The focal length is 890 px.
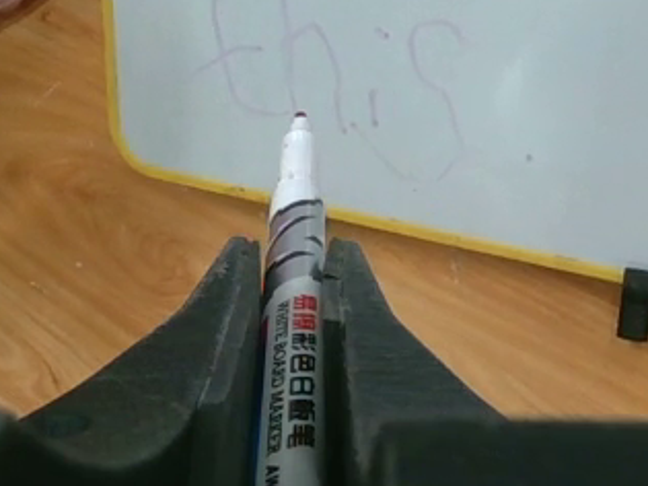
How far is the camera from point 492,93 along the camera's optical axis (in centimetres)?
35.6

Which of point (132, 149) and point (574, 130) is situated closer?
point (574, 130)

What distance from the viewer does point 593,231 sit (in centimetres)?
36.5

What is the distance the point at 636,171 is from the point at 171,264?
230mm

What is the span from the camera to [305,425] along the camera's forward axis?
0.104 metres

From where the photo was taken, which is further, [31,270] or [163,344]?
[31,270]

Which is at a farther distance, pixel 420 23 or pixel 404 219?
pixel 404 219

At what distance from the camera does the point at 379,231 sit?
434 millimetres

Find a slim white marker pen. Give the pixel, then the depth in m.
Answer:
(291, 357), 0.115 m

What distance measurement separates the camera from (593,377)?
382mm

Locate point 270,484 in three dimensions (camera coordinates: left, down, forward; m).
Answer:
(0.006, 0.026, 0.099)

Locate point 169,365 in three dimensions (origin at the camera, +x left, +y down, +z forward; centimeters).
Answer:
(1.6, 1.2, 9.3)

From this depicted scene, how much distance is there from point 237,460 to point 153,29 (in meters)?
0.344

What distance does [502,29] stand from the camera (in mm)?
342

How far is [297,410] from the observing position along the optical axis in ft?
0.349

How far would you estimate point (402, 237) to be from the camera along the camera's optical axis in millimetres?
430

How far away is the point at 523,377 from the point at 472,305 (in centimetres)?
4.0

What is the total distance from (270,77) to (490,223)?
0.117 meters
